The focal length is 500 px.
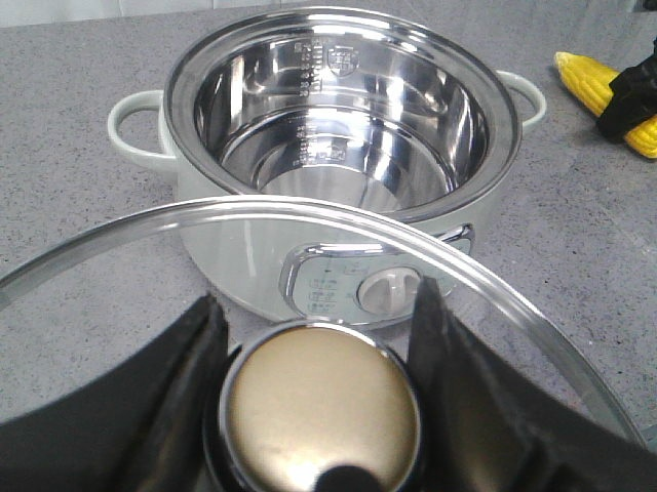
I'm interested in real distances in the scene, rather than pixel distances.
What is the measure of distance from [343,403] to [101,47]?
623mm

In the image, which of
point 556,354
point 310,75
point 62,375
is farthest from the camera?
point 310,75

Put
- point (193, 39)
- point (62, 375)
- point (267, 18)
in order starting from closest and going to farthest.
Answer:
point (62, 375), point (267, 18), point (193, 39)

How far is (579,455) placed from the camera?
65 mm

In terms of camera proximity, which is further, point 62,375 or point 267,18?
point 267,18

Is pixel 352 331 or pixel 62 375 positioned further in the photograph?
pixel 62 375

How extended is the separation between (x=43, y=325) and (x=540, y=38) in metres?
0.68

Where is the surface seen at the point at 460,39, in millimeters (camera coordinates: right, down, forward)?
(176, -247, 680)

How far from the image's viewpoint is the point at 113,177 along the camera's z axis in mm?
460

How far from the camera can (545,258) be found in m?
0.43

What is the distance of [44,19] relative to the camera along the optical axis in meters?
0.62

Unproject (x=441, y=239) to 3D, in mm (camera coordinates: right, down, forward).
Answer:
(65, 9, 291)

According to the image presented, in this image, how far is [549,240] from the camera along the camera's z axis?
44.8 centimetres

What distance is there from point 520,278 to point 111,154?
387mm

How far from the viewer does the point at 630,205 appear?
48.6 cm

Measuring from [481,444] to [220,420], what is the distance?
0.04m

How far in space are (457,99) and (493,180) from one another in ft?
0.36

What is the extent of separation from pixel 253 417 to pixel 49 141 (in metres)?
0.48

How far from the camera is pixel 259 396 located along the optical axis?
94 millimetres

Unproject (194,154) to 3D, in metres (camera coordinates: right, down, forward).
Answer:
(-0.078, -0.040, 0.293)

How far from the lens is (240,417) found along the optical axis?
9.1 centimetres

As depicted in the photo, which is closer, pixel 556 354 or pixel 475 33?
pixel 556 354

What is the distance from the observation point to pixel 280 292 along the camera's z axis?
30.6 centimetres
